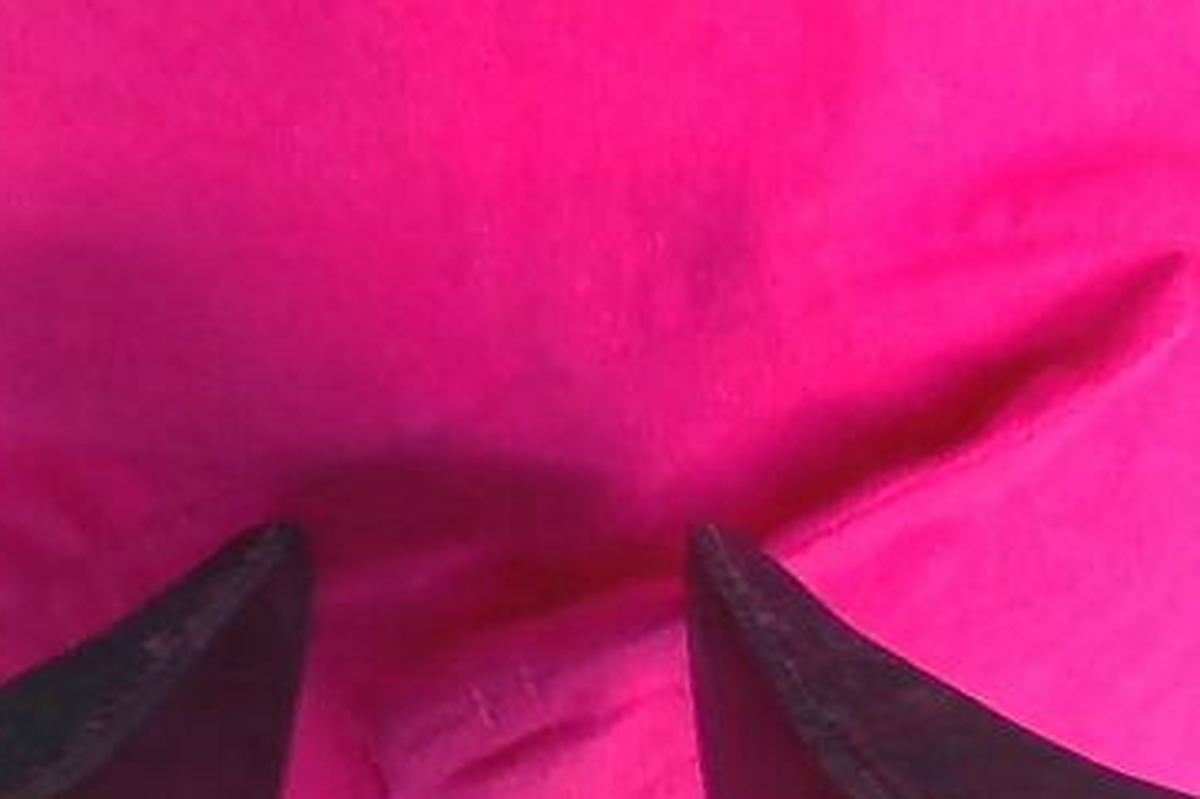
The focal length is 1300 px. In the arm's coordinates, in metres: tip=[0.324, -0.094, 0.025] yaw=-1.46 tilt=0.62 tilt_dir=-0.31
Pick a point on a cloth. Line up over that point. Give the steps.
Cloth: pixel (923, 91)
Spot straight below the gripper: (484, 532)
Gap right in the picture ≈ 0.053 m
Gap up in the picture ≈ 0.049 m
Picture right, in the arm's axes = (cos(yaw), sin(yaw)) = (cos(-1.46), sin(-1.46)) = (0.111, -0.994)
Picture up, in the arm's axes = (-sin(yaw), cos(yaw)) = (0.994, 0.111)
Move = gap right · picture right + gap up · picture up = 0.053 · (0.111, -0.994) + 0.049 · (0.994, 0.111) = (0.055, -0.047) m
Goal = tip + move = (0.324, -0.094) + (0.055, -0.047) = (0.379, -0.141) m
Length of the move = √(0.055² + (-0.047)²) = 0.072 m
Lined up to begin with (within 0.02 m)? 0.072 ≥ 0.02, so no
